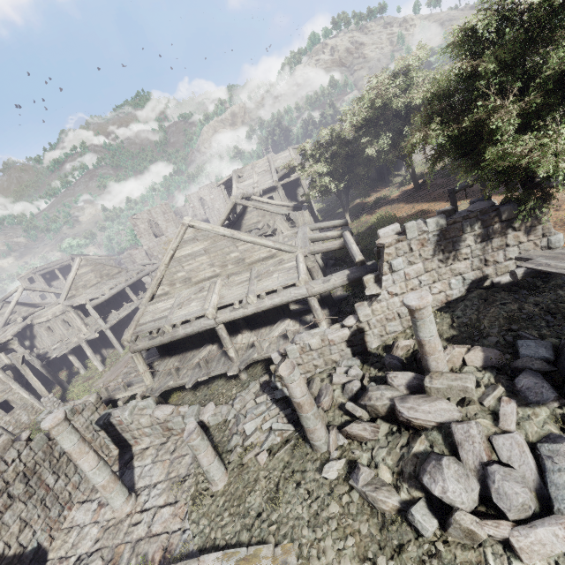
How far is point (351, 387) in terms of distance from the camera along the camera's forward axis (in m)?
8.45

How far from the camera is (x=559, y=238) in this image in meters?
8.27

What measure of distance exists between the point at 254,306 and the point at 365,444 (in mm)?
6483

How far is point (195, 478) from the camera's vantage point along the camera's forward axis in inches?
364

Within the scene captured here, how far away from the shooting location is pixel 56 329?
84.5ft

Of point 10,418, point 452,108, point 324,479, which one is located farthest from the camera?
point 10,418

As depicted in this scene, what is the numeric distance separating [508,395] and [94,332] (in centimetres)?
2747

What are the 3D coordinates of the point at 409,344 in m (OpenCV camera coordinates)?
(3.92, 1.93, 8.75)

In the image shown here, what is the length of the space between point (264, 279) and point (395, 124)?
15.1m

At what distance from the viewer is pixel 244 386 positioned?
12398mm

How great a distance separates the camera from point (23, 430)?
1848cm

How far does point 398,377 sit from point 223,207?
62992mm

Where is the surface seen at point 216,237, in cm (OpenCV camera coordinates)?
(-308, -213, 1323)

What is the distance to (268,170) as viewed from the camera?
30.4 m

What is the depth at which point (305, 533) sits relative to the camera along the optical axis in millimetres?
6340

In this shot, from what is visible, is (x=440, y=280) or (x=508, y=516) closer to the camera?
(x=508, y=516)

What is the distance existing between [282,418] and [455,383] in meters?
5.24

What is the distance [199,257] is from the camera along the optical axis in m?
13.7

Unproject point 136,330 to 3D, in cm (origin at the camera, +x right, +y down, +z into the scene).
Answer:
(-684, 225, 1323)

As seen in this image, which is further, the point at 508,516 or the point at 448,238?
the point at 448,238

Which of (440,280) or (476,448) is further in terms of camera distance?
(440,280)

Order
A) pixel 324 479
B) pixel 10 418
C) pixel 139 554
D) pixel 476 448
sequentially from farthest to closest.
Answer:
pixel 10 418
pixel 139 554
pixel 324 479
pixel 476 448

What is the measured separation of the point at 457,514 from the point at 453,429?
4.58 ft
